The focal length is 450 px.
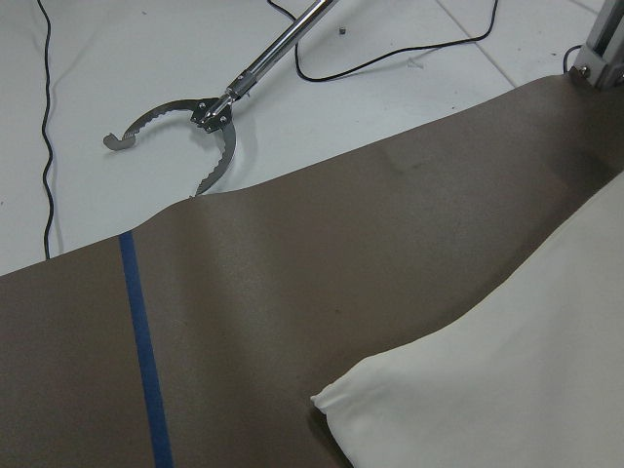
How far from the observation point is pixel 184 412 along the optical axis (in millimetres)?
263

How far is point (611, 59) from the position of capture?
31.9 cm

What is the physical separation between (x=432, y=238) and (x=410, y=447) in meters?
0.129

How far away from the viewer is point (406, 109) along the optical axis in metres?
0.503

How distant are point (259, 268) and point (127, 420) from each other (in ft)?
0.393

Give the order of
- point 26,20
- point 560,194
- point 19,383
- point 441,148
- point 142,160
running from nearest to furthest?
point 19,383 → point 560,194 → point 441,148 → point 142,160 → point 26,20

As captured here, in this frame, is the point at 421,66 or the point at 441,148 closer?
the point at 441,148

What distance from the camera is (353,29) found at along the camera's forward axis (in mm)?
582

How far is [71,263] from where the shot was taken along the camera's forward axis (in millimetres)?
323

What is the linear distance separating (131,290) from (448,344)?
20.8 centimetres

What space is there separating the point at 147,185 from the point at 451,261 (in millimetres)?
338

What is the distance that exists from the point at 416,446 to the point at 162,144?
0.417 meters

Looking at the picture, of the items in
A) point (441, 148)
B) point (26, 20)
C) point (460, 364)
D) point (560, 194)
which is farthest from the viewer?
point (26, 20)

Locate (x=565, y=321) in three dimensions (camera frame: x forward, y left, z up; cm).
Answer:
(26.4, -14.7, -4.9)

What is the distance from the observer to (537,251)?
0.289 metres

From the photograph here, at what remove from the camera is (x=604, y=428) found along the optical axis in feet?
0.767

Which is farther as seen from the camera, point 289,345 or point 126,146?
point 126,146

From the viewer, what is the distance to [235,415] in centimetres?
25.9

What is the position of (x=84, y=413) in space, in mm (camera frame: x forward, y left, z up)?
(269, 136, -106)

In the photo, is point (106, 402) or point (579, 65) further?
point (579, 65)

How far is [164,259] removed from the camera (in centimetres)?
31.6

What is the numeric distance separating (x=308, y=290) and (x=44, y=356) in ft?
0.573

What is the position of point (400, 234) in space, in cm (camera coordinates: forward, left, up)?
(30.6, -5.9, 0.1)
